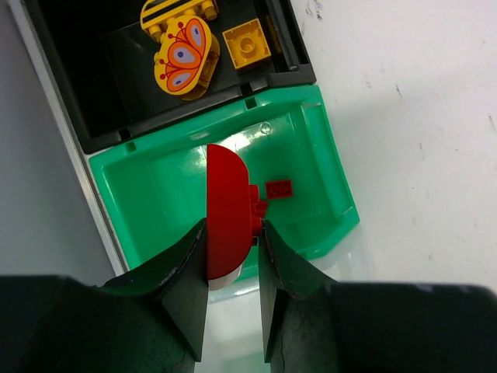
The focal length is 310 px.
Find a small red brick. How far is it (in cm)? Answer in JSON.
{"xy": [279, 189], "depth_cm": 27.5}
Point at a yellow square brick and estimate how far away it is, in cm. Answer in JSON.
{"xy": [247, 43], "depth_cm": 25.5}
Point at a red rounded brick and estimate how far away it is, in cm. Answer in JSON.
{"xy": [228, 193], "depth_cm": 13.6}
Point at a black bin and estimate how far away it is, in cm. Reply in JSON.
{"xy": [85, 93], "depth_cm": 22.3}
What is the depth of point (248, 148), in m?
0.28
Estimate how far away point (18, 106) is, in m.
0.28
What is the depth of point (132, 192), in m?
0.24
